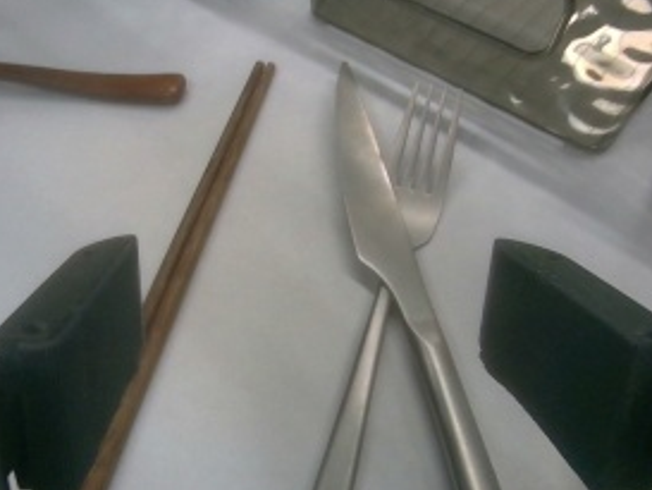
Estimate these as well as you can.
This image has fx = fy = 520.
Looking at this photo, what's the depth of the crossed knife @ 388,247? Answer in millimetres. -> 186
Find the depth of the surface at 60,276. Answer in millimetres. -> 77
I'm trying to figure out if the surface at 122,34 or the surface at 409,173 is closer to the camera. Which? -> surface at 409,173
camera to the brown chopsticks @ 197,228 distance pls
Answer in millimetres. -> 193
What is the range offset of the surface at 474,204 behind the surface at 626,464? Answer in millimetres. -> 130
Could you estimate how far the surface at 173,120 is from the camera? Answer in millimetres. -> 225
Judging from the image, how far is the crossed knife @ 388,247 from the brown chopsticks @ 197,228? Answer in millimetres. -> 71
